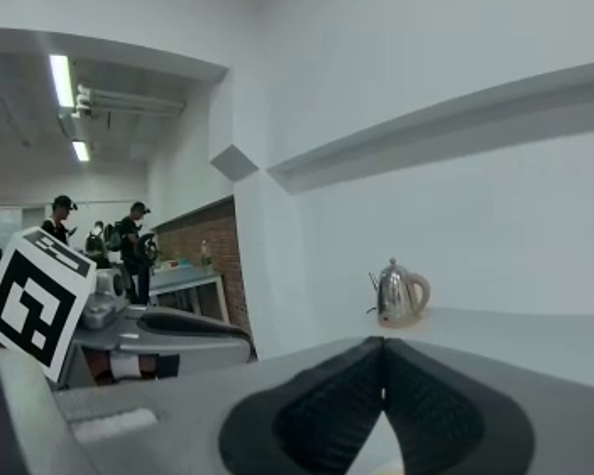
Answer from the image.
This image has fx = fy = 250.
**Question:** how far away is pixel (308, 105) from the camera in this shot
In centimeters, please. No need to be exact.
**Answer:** 106 cm

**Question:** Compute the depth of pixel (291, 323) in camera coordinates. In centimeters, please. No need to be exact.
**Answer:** 148 cm

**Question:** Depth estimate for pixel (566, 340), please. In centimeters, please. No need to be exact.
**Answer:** 39 cm

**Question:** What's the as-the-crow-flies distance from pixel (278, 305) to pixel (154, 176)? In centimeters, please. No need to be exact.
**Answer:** 482 cm

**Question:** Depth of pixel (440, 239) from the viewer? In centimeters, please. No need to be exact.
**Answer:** 80 cm

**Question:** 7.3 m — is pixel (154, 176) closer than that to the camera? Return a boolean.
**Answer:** true

